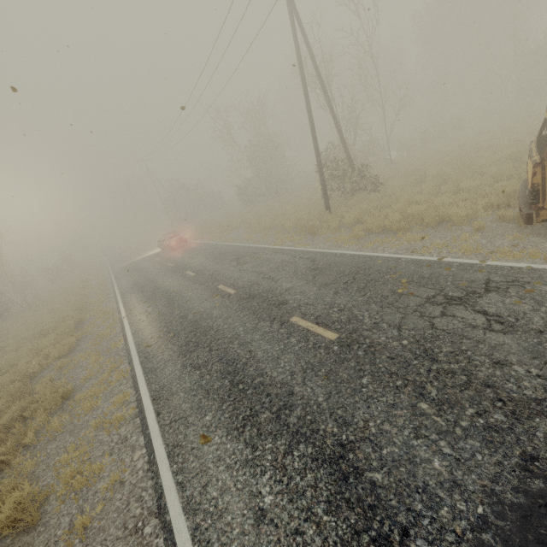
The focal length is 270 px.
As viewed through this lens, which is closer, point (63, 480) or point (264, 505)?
point (264, 505)

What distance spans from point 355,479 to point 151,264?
21392 millimetres

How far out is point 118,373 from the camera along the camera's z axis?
7672mm

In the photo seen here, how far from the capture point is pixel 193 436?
4.67m

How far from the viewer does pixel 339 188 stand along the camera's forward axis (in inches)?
650

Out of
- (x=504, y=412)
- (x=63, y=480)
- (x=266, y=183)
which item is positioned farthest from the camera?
(x=266, y=183)

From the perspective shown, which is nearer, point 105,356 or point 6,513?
point 6,513

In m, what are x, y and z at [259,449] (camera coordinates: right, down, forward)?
(-0.20, 2.54, 3.96)

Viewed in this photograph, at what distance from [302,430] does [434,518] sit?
1.74 m

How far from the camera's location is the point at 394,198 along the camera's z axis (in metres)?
12.8

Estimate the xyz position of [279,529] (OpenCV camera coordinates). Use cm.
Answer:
(7, 282, 302)

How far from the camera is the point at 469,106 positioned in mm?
30562

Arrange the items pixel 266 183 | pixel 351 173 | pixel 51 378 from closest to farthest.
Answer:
pixel 51 378 < pixel 351 173 < pixel 266 183

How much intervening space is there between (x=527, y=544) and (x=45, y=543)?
6.15 m

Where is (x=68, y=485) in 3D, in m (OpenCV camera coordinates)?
(-3.74, 3.86, 5.00)

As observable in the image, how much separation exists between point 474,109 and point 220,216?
94.9ft

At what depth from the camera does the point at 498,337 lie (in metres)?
4.09

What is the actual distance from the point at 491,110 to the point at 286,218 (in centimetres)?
2364

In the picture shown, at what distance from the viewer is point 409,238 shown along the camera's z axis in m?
8.73

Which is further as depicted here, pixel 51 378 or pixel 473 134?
pixel 473 134

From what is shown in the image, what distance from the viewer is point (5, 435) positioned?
283 inches

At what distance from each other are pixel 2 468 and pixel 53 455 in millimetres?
1489

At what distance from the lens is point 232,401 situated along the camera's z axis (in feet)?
16.4
